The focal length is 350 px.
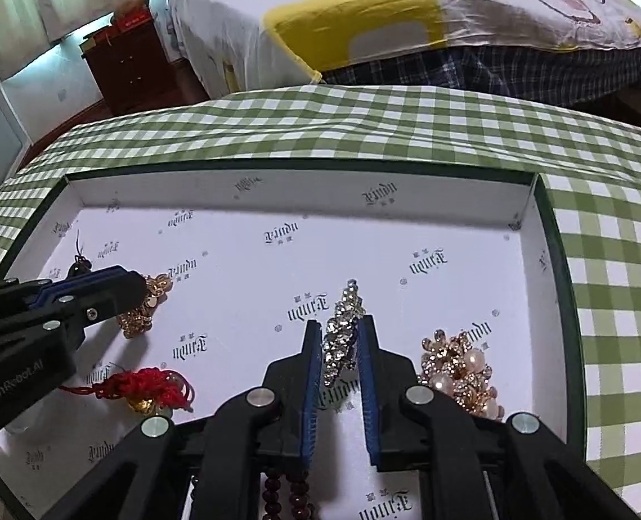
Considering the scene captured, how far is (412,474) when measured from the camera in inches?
4.12

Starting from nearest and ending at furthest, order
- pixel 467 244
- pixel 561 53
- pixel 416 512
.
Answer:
pixel 416 512 → pixel 467 244 → pixel 561 53

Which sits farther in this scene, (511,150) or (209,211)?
(511,150)

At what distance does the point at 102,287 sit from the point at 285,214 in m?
0.106

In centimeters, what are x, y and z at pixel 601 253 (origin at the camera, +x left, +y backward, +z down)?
(-15.0, -14.0, -0.2)

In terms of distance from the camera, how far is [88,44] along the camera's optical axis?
4.349ft

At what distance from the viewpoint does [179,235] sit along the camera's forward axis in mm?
200

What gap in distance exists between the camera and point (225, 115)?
0.308 metres

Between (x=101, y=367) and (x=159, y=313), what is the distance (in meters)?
0.047

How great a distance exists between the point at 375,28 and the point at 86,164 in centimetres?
35.1

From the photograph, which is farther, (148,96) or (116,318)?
(148,96)

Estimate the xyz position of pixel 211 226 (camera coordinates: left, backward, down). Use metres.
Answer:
(0.065, -0.199, -0.019)

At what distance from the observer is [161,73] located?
1.677 m

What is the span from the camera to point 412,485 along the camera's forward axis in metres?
0.102

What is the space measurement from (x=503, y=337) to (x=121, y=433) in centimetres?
17.9

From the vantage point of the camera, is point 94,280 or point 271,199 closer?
point 94,280

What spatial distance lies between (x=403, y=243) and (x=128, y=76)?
2.122 meters

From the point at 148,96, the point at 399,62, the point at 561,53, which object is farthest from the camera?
the point at 148,96

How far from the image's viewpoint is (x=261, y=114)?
11.81 inches

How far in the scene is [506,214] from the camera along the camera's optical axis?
0.510 ft

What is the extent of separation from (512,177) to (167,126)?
1.028 ft

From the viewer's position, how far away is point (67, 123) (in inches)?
71.93

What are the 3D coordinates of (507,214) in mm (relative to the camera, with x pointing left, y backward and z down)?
(-94, -155, -22)
